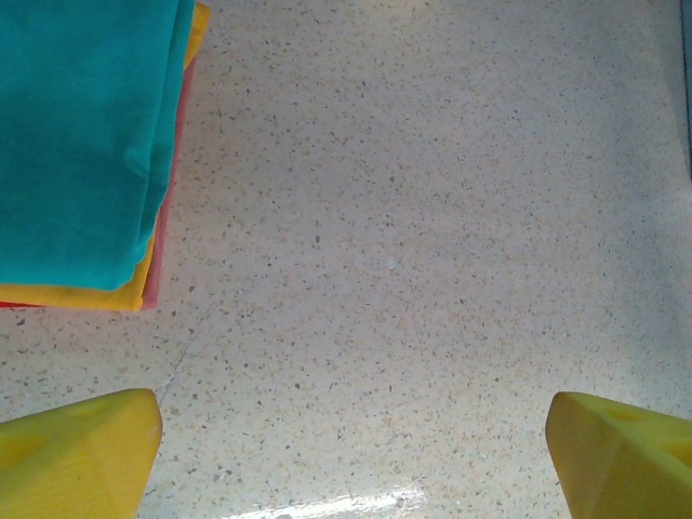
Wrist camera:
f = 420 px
teal shirt position in the image: <87, 130>
the surface at <477, 216> distance to camera (inches): 14.8
